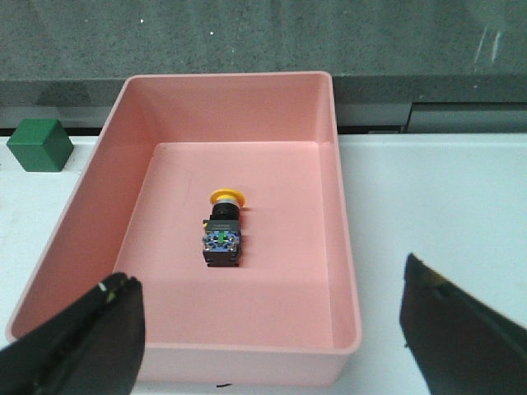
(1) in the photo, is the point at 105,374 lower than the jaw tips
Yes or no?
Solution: Yes.
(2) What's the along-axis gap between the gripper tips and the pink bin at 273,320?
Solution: The pink bin at 273,320: 20.9 centimetres.
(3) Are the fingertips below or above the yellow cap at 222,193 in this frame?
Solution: In the frame, the fingertips are below the yellow cap at 222,193.
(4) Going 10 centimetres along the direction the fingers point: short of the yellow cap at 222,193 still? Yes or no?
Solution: yes
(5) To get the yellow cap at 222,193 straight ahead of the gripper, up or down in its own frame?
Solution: It's down.
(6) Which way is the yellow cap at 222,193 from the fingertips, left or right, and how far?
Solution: Something like 4.6 centimetres left.
